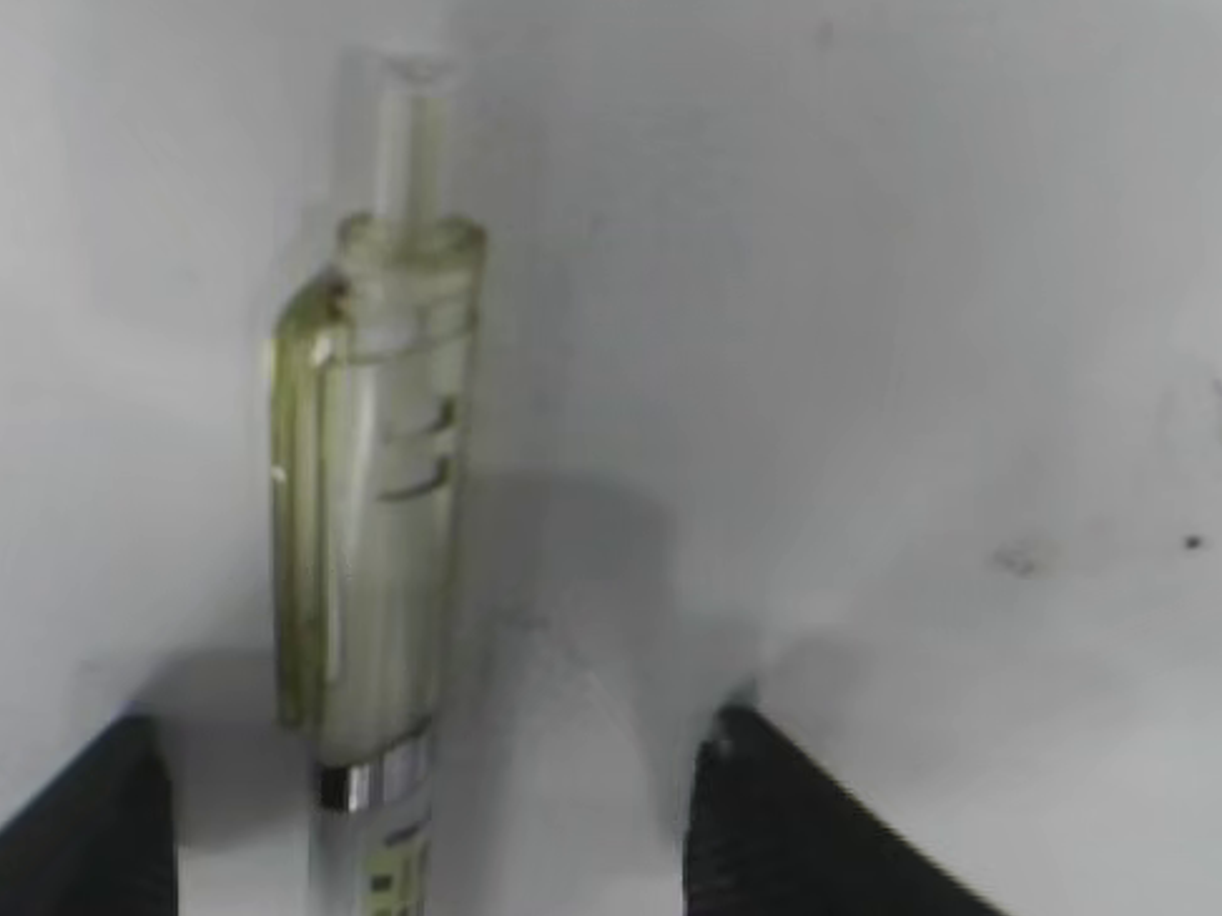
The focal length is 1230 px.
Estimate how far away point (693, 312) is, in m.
0.097
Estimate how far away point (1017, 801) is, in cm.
12.1
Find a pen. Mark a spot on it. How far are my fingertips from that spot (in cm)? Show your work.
Where the fingertips would meet: pixel (425, 748), depth ≈ 12.1 cm
Pen: pixel (377, 332), depth ≈ 8.8 cm
Forward = object depth − fingertip depth = 8.8 − 12.1 = -3.3 cm
Right of the fingertips ≈ -0.3 cm
Down from the fingertips ≈ -3.7 cm
Distance = √(forward² + right² + down²) = √((-3.3)² + (-0.3)² + (-3.7)²) = 5.0 cm
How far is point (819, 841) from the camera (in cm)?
9.1
